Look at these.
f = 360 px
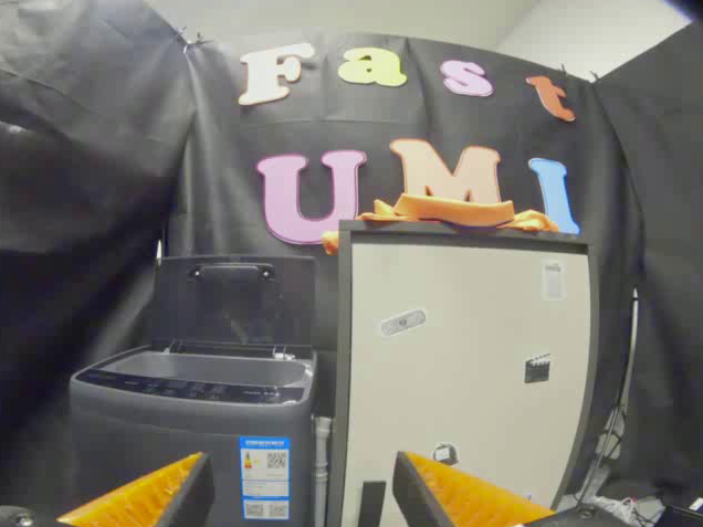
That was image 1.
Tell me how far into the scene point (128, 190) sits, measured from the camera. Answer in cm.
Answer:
69.3 centimeters
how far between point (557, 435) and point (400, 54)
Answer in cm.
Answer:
130.2 centimeters
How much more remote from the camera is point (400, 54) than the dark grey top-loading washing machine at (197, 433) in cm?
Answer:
70.1 centimeters
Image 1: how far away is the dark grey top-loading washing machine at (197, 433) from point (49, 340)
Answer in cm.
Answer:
40.5 centimeters
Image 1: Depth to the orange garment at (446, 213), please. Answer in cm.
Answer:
41.2 centimeters
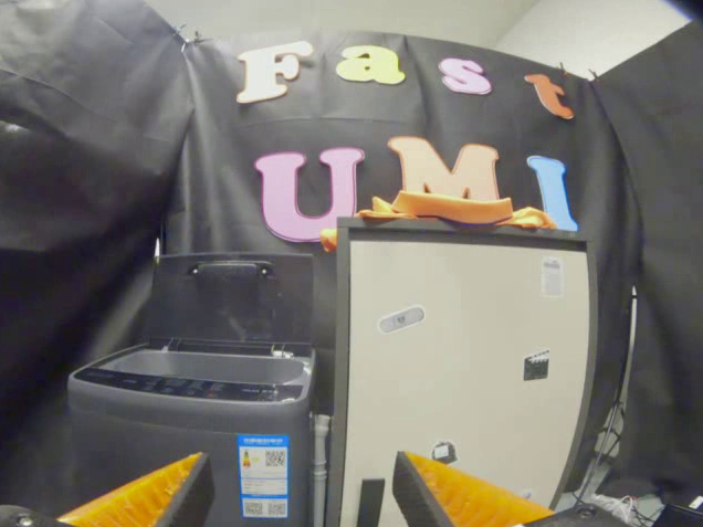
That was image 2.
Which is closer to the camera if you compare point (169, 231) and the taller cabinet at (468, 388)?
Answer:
the taller cabinet at (468, 388)
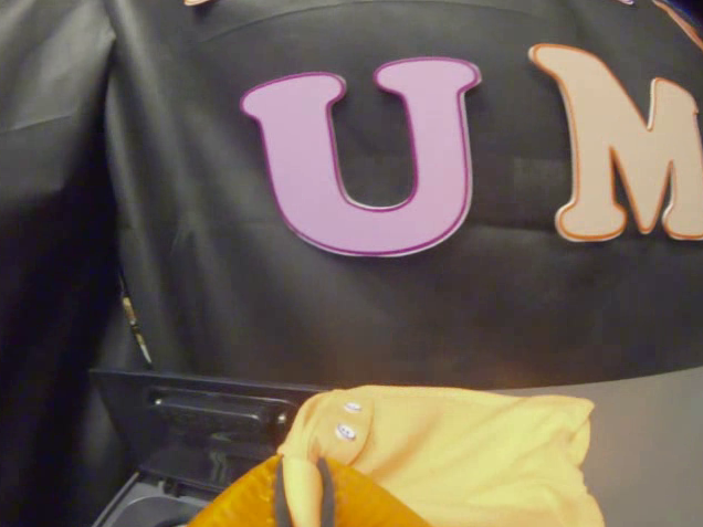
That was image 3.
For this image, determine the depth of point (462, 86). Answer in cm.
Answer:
38.1 centimeters
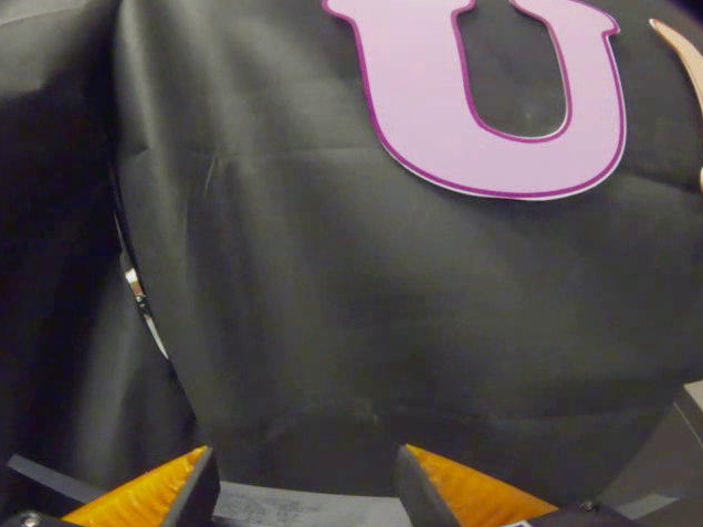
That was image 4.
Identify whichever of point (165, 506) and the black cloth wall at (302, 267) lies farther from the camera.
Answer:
the black cloth wall at (302, 267)
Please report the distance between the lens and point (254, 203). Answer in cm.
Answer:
29.9 centimeters
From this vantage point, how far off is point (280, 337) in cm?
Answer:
33.3 centimeters
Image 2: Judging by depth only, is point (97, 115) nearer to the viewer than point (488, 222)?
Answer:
no
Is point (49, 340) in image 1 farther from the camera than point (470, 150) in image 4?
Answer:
yes
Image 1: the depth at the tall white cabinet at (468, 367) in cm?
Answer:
40.9 centimeters
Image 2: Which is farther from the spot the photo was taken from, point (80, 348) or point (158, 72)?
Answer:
point (158, 72)
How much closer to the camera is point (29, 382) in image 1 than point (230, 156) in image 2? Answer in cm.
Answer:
55.7 centimeters
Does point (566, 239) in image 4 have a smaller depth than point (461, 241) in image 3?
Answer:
yes
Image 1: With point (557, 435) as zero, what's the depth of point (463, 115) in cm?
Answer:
62.9 centimeters
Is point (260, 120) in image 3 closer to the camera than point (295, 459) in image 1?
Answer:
no
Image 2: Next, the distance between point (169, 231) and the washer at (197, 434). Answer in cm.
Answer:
69.1 centimeters
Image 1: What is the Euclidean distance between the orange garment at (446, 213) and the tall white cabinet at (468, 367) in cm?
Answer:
21.1 centimeters
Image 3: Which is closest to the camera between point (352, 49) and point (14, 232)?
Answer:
point (14, 232)
